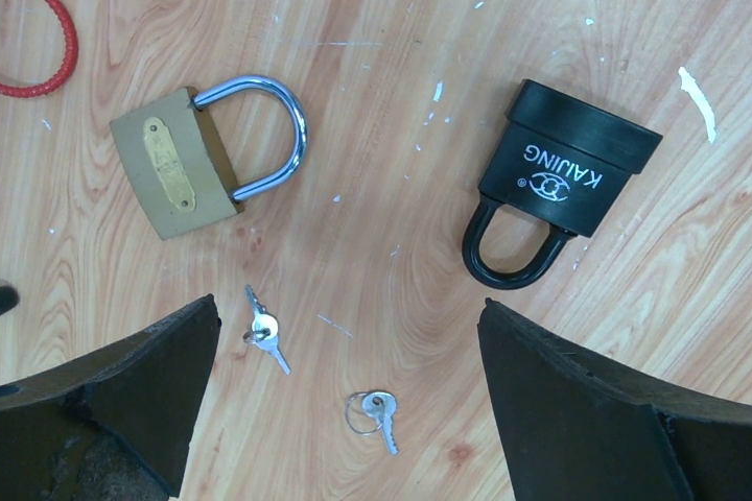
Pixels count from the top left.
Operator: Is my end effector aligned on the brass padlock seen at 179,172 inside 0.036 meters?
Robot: nope
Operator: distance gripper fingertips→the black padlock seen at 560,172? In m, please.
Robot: 0.103 meters
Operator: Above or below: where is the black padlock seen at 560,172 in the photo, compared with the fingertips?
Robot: above
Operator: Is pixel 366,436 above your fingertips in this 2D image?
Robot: nope
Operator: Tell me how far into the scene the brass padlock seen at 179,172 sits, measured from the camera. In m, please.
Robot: 0.227 meters
